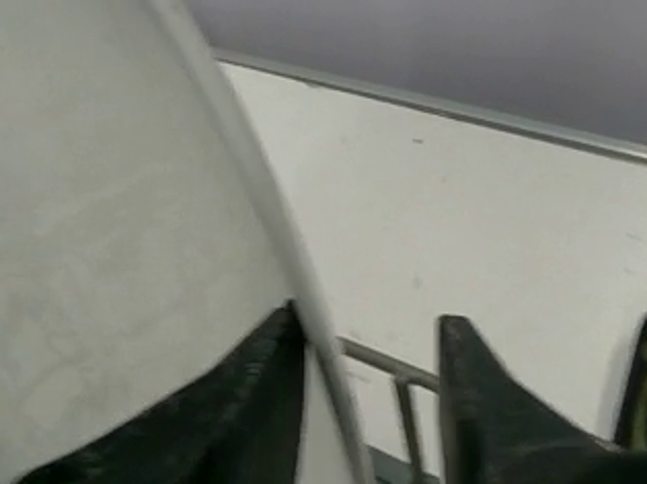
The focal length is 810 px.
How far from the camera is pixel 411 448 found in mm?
255

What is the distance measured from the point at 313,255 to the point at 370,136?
9.8 cm

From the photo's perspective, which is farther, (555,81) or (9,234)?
(555,81)

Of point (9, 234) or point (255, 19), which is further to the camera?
point (255, 19)

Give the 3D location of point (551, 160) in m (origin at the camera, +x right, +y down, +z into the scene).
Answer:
(0.137, -0.049, 0.472)

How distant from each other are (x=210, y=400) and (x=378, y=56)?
49.7cm

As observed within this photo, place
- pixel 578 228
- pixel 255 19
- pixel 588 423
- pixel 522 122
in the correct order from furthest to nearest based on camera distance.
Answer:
pixel 255 19 → pixel 522 122 → pixel 578 228 → pixel 588 423

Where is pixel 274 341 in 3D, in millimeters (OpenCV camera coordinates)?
(-7, 15, 124)

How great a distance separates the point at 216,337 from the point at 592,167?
13.31 inches

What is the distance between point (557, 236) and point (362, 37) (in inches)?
8.50

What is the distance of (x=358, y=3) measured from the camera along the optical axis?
0.544 meters

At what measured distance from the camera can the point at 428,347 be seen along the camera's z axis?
1.335ft

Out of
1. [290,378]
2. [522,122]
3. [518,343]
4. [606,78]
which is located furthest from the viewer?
[522,122]

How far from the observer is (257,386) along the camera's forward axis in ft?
0.343

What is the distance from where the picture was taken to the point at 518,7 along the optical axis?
48.0cm

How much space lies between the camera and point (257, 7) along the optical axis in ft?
1.952

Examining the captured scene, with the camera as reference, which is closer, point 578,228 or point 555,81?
point 578,228

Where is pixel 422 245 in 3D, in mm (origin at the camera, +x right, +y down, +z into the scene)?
(56, 2, 449)

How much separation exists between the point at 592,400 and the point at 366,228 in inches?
6.31

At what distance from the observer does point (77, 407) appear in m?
0.216

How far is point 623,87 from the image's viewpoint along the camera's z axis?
0.484 metres

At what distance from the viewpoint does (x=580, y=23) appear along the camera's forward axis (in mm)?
466

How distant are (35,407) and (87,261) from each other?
0.050m
